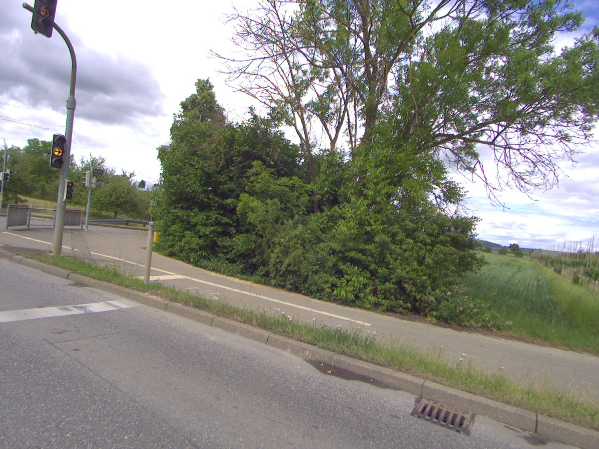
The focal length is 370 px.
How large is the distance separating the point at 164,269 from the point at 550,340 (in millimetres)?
10615

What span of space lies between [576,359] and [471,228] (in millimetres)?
3666

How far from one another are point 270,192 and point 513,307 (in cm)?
836

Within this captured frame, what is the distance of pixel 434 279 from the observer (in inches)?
404

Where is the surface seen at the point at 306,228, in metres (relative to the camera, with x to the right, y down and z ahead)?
(0.23, 0.12, 11.49)

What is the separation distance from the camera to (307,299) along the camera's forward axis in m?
10.0

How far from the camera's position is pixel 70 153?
959cm

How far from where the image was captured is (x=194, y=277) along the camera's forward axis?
34.5ft

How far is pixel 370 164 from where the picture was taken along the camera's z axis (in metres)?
11.1

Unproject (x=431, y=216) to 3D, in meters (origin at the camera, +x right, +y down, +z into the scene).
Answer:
(3.73, -0.21, 10.58)

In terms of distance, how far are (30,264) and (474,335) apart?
10369mm

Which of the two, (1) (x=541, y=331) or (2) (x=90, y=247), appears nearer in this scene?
(1) (x=541, y=331)

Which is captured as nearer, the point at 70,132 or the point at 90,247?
the point at 70,132

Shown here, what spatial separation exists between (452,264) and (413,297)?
146 centimetres

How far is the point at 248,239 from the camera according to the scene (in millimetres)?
11733

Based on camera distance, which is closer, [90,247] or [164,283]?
[164,283]

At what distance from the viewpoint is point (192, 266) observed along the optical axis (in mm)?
12780

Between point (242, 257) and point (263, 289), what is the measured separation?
249 cm

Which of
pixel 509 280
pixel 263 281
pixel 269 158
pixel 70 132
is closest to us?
pixel 70 132

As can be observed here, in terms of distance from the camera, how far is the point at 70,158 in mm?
9572

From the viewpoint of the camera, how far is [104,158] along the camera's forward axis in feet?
166

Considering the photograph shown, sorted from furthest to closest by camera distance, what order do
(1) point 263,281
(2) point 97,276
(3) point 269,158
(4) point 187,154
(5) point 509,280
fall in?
(5) point 509,280 > (4) point 187,154 > (3) point 269,158 > (1) point 263,281 > (2) point 97,276

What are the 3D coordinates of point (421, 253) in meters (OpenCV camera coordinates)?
(3.31, 0.75, 10.15)
